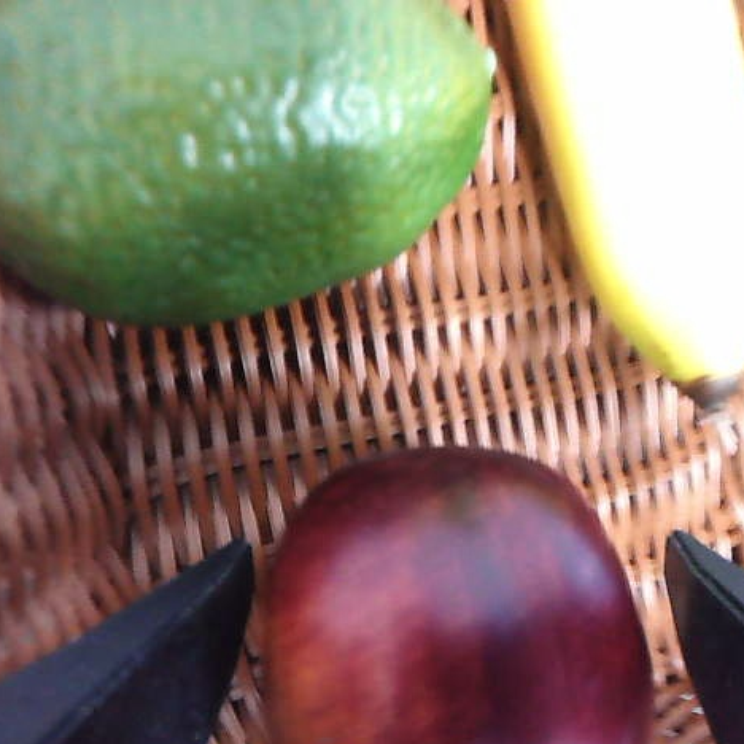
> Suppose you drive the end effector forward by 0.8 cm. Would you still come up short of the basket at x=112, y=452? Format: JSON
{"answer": true}
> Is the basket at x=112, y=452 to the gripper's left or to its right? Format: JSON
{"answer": "left"}
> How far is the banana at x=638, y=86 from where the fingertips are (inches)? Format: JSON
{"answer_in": 3.4}
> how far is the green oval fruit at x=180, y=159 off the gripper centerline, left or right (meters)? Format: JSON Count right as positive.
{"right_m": -0.038}
